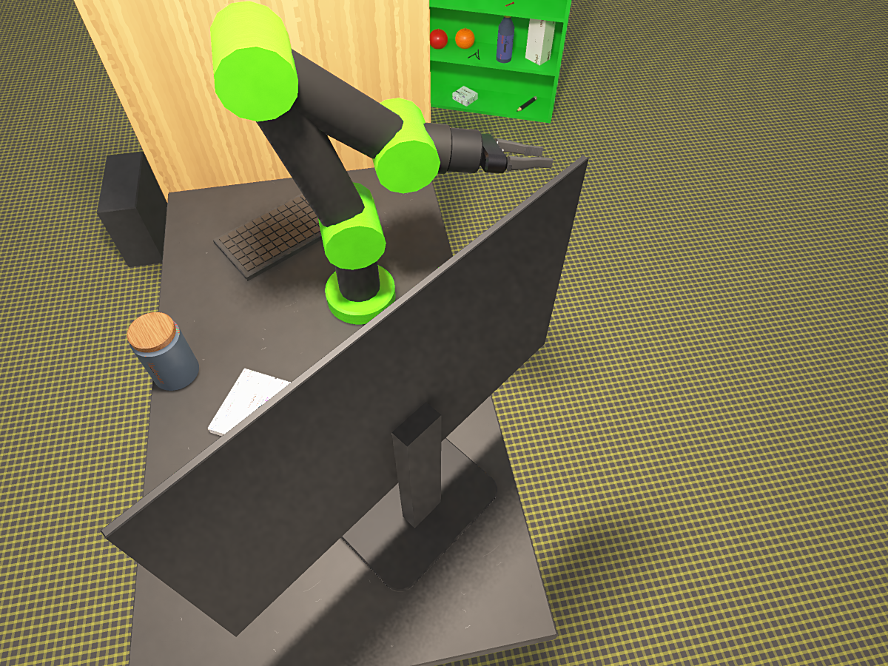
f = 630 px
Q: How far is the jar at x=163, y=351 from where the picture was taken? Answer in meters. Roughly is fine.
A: 1.0 m.
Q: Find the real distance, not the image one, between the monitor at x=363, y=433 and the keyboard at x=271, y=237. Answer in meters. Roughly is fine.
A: 0.7 m.
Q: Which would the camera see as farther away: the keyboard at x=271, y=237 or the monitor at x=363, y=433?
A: The keyboard.
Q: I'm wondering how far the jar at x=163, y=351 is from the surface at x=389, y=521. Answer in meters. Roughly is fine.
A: 0.4 m.
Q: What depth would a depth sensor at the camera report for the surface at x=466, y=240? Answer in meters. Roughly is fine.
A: 2.3 m.
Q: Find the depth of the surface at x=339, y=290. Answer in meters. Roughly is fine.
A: 1.2 m.
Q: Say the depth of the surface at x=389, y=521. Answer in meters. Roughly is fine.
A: 0.9 m.
